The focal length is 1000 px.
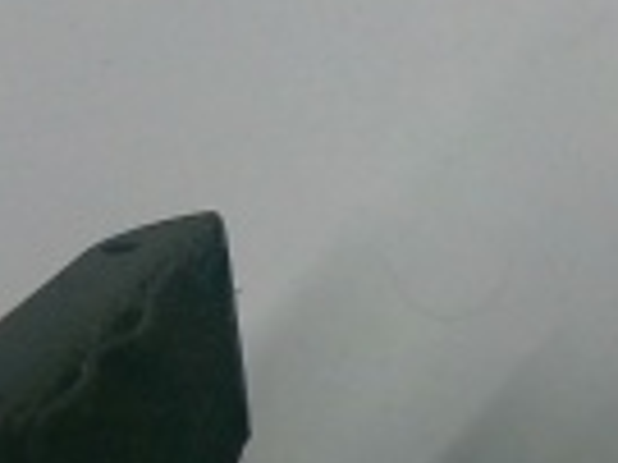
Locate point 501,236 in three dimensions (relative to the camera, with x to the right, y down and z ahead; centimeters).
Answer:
(2.5, 0.1, 13.1)

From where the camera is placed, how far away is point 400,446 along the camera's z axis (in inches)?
4.70

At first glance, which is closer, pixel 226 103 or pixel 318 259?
pixel 318 259

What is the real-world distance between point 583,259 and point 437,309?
0.79 inches

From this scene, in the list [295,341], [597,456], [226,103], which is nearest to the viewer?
[597,456]

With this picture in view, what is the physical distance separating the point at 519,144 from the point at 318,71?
0.117 ft

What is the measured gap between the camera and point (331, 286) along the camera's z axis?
13.6 centimetres

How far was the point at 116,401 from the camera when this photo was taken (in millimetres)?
81

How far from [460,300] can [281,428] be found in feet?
0.090

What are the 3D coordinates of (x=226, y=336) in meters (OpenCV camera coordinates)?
(-0.007, 0.010, 0.100)

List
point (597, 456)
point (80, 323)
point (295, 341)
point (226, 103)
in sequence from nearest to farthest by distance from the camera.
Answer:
point (80, 323), point (597, 456), point (295, 341), point (226, 103)

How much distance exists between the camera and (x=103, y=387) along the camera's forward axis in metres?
0.079

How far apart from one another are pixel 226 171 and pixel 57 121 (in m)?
0.032

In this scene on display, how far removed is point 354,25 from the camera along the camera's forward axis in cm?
16.1

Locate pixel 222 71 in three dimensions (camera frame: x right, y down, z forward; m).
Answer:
(-0.012, -0.024, 0.165)

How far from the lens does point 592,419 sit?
113 mm

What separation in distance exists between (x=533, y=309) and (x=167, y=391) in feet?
0.176

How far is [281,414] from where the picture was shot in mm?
127

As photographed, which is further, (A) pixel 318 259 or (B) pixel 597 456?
(A) pixel 318 259

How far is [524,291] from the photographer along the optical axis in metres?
0.125

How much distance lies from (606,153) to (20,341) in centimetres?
8.2

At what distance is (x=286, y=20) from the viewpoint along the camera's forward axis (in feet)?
0.547

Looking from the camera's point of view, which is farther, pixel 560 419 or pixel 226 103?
pixel 226 103
